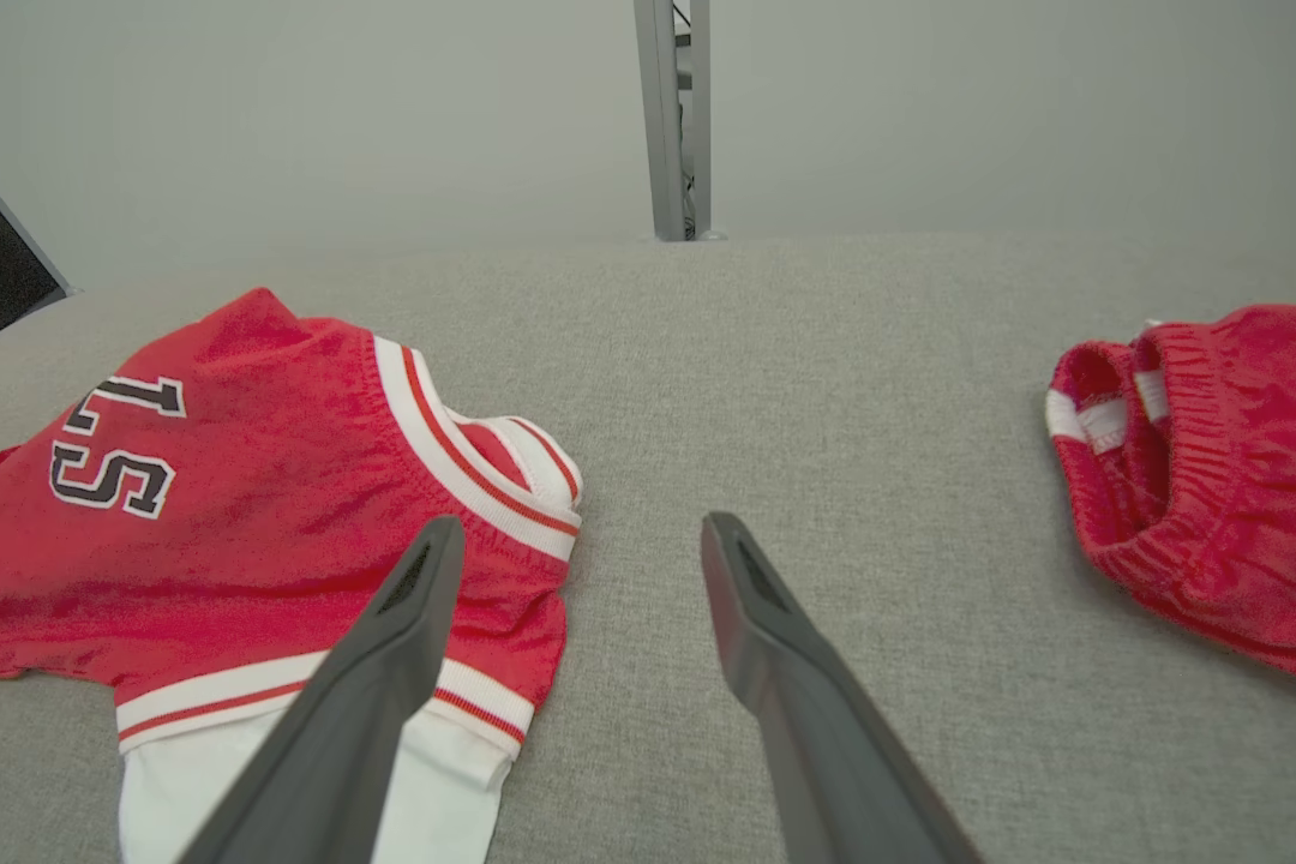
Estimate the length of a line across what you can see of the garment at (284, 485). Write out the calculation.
True size ≈ 16.0 cm
Opposite edges: (121, 751), (376, 337)
Size in pixels = sqrt((376 - 121)^2 + (751 - 337)^2) = 486 px
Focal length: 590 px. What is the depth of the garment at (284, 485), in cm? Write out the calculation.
Distance = focal length * true size / size in pixels = 590 * 16.0 / 486 = 19.4 cm
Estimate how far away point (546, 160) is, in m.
0.66
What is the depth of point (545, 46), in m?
0.58
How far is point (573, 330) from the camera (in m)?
0.33
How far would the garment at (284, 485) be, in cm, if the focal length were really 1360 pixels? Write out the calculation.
Distance = focal length * true size / size in pixels = 1360 * 16.0 / 486 = 44.8 cm
